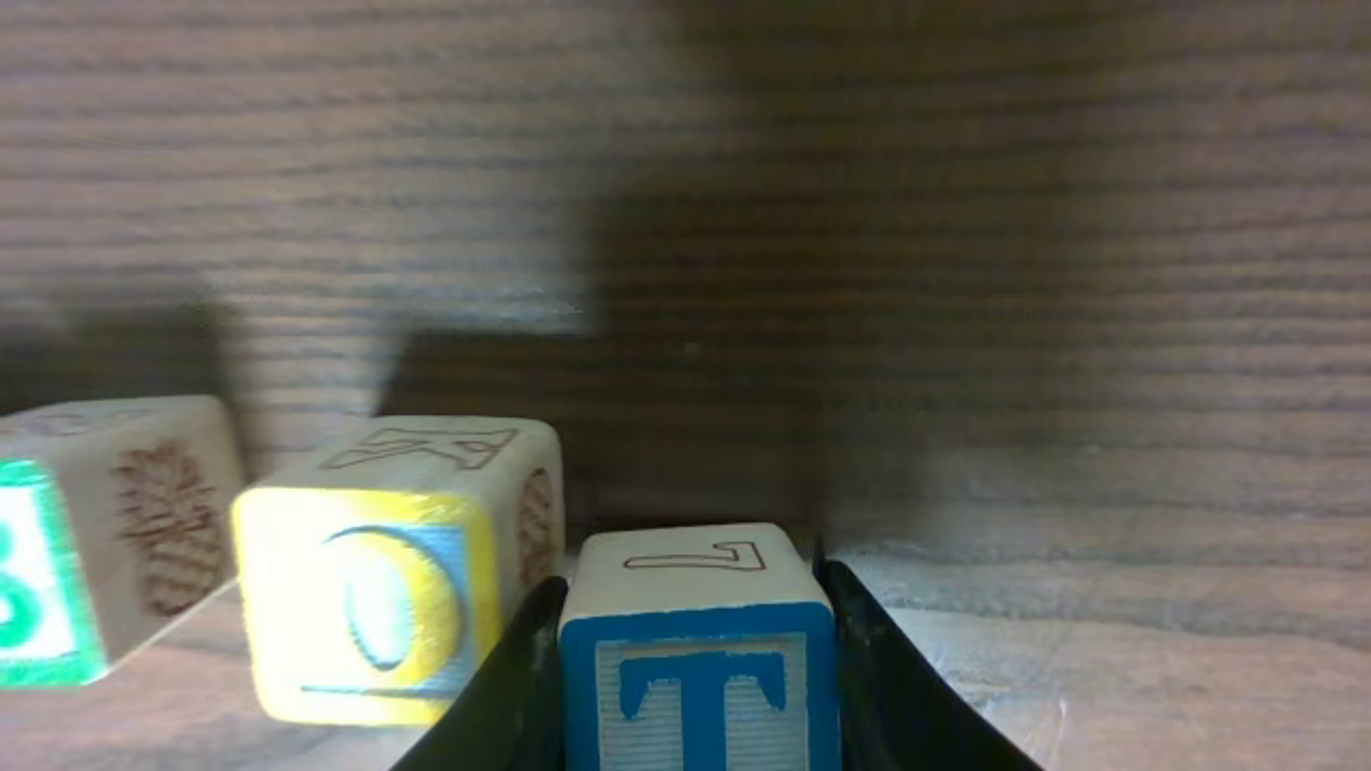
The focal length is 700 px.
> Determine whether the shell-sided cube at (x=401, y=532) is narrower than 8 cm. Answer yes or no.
yes
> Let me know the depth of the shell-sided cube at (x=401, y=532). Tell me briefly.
The shell-sided cube at (x=401, y=532) appears at a camera distance of 77 mm.
